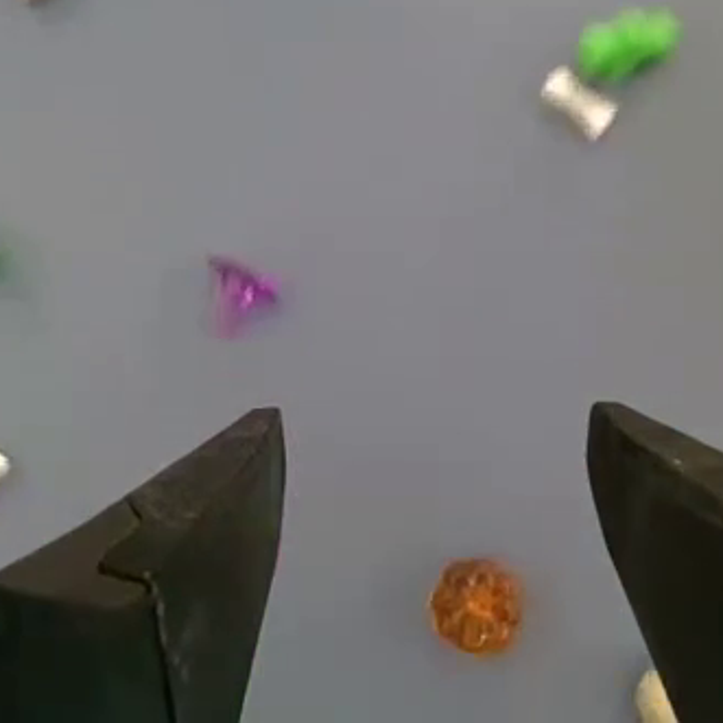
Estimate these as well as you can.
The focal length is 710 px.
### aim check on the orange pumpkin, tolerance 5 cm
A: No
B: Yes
A: No

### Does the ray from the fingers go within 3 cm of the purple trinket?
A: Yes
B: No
B: No

